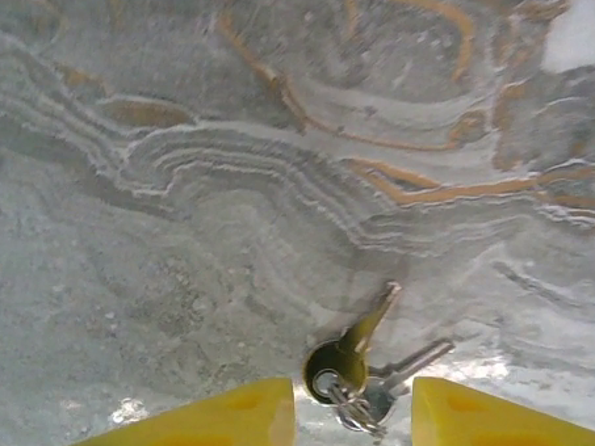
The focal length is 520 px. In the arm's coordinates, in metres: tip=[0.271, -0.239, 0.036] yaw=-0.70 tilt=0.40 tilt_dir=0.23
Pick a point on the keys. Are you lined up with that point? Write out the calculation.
Keys: at (363, 360)
Spot straight below the gripper: (330, 361)
Gap right in the picture ≈ 0.008 m
Gap up in the picture ≈ 0.000 m
Picture right, in the arm's axes = (cos(yaw), sin(yaw)) = (cos(-0.70), sin(-0.70)) = (0.765, -0.644)
Picture up, in the arm's axes = (-sin(yaw), cos(yaw)) = (0.644, 0.765)
Move = gap right * picture right + gap up * picture up = 0.008 * (0.765, -0.644) + 0.000 * (0.644, 0.765) = (0.006, -0.005) m
Goal = tip + move = (0.271, -0.239) + (0.006, -0.005) = (0.277, -0.244) m
Distance to move = sqrt(0.006^2 + (-0.005)^2) = 0.008 m
Lined up (within 0.02 m)? 0.008 < 0.02, so yes
